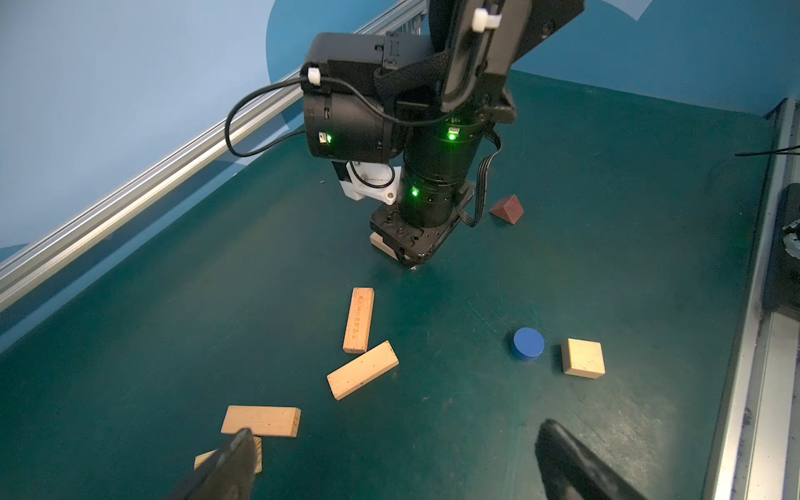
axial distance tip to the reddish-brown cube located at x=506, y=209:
12.7 inches
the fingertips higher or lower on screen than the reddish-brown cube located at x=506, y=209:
Lower
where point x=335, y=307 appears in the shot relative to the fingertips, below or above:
Above
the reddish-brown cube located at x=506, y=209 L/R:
Right
